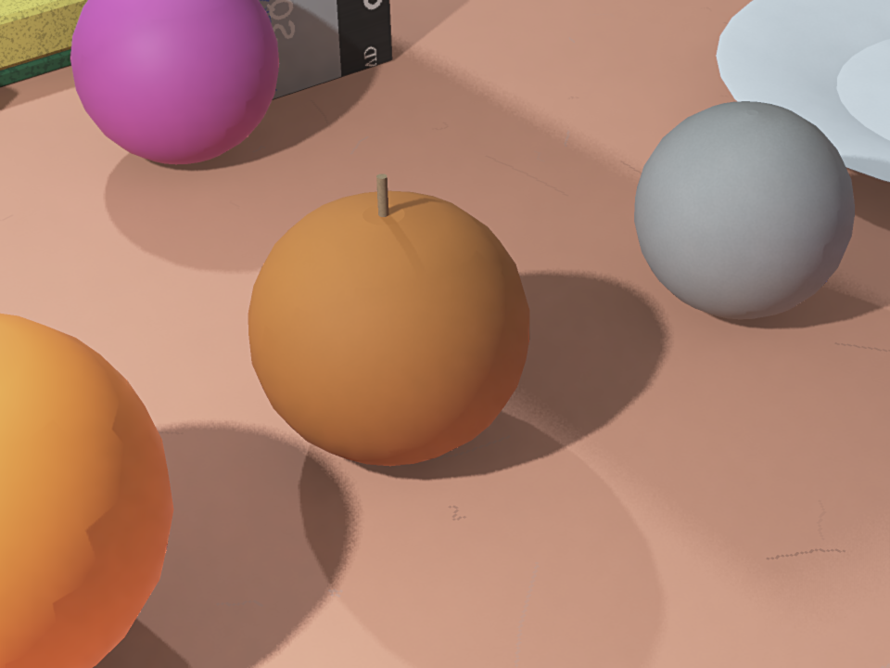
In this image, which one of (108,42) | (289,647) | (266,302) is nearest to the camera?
(289,647)

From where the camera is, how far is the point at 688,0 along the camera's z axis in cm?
64.0

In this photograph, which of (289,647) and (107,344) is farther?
(107,344)

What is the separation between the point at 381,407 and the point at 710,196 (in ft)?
0.36

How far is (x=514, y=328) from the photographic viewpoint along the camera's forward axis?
1.245 ft

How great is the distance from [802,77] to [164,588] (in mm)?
306

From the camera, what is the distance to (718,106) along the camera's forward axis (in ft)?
1.43

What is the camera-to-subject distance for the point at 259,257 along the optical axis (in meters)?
0.49

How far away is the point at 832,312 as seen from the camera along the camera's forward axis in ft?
1.49

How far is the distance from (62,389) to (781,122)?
0.682 ft

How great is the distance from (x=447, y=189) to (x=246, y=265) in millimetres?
75

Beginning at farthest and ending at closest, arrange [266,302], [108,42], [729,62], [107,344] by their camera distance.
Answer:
[729,62], [108,42], [107,344], [266,302]

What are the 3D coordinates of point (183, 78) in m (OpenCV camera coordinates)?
(-0.080, -0.078, 0.493)

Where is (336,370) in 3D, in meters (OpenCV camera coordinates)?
(-0.025, 0.008, 0.365)

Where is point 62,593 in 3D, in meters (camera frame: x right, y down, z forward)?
(-0.072, 0.049, 0.302)

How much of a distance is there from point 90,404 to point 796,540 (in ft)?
0.55

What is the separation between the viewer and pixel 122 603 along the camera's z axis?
1.040 feet

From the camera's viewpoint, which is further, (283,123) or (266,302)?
(283,123)

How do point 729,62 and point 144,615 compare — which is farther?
point 729,62

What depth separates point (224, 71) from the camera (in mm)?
498

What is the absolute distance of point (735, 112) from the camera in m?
0.43

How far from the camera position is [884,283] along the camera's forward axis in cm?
46.6

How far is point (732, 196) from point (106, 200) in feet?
0.69
